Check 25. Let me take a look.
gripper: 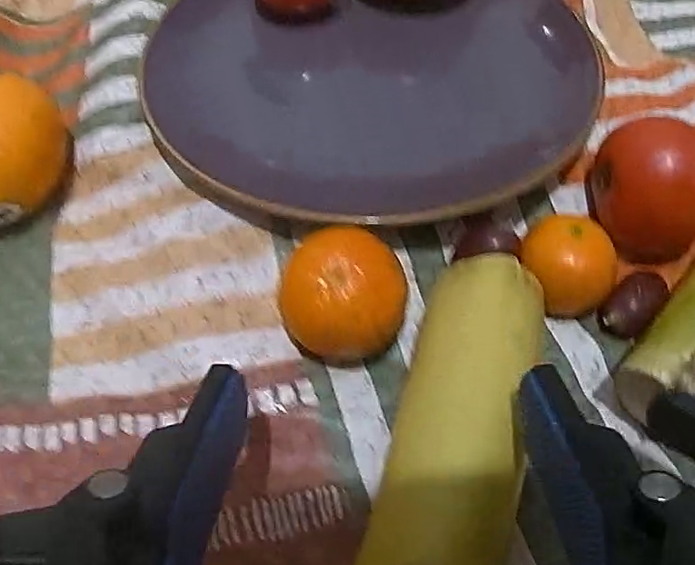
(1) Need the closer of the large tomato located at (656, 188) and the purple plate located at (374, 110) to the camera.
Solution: the large tomato
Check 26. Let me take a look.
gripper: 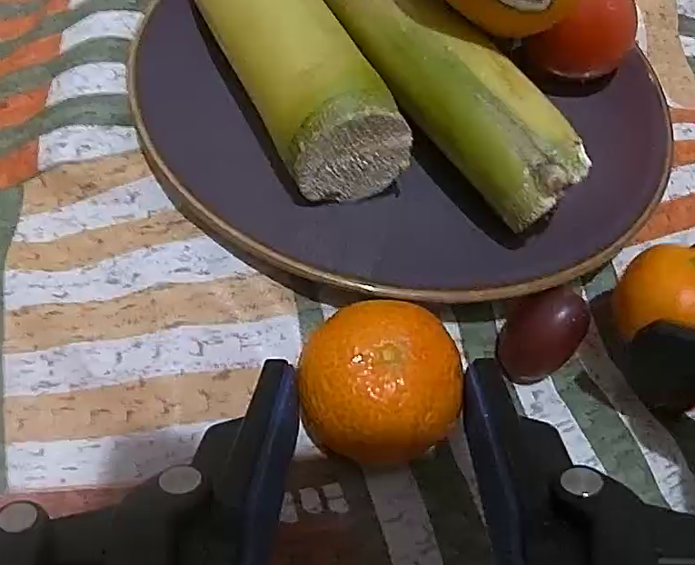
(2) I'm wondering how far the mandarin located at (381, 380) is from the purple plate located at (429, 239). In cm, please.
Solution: approximately 5.5cm
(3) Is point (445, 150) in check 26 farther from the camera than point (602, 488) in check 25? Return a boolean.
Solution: true
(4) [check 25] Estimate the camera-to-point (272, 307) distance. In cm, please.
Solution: approximately 17.3cm
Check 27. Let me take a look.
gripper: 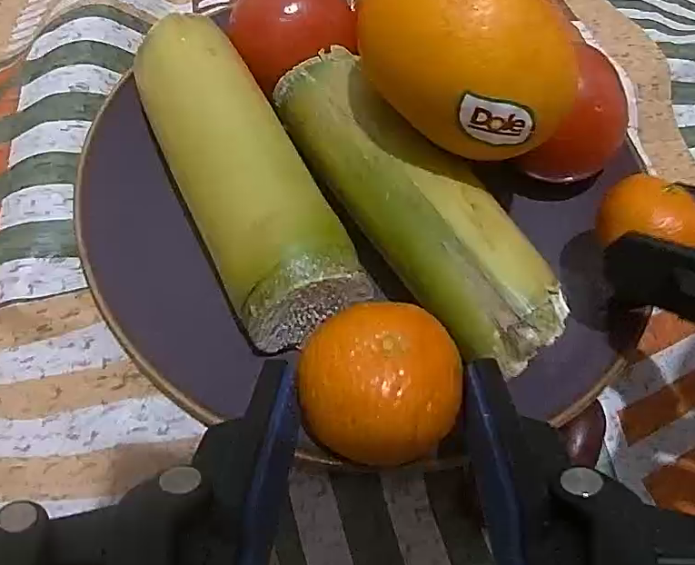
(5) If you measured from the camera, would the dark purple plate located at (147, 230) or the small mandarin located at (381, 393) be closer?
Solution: the small mandarin
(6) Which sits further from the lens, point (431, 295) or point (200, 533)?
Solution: point (431, 295)
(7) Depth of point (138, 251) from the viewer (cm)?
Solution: approximately 14.9cm
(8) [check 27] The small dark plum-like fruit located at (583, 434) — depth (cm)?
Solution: approximately 14.2cm
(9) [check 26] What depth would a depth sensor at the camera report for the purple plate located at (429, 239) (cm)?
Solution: approximately 15.1cm
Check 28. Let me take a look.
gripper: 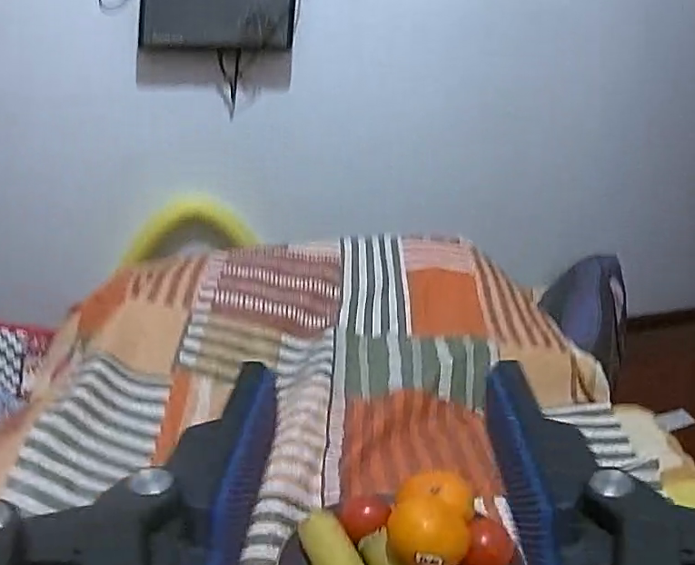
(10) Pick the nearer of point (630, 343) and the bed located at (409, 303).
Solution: the bed located at (409, 303)
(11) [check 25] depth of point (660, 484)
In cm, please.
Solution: approximately 7.2cm
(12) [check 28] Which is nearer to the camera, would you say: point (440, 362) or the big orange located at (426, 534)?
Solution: the big orange located at (426, 534)
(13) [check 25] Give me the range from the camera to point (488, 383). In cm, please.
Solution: approximately 13.3cm
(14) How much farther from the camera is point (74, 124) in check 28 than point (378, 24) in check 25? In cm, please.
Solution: 108.0cm
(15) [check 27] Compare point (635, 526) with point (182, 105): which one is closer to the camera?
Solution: point (635, 526)
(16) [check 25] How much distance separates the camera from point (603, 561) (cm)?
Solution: approximately 6.5cm
